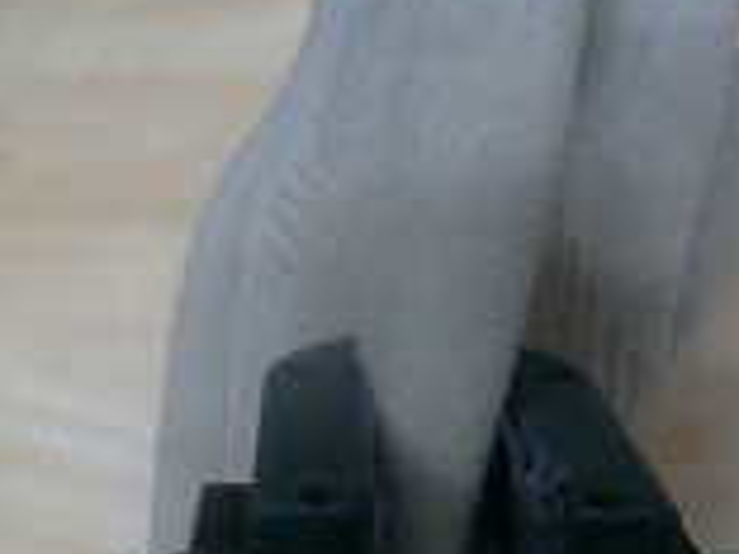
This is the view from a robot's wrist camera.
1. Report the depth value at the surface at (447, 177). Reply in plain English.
Close to 9.7 centimeters.
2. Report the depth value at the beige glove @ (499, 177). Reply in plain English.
Close to 9.4 centimeters.
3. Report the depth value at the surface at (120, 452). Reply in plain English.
Close to 19.0 centimeters.
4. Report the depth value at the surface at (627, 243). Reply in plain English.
Close to 10.7 centimeters.
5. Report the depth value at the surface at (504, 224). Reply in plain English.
Close to 9.2 centimeters.
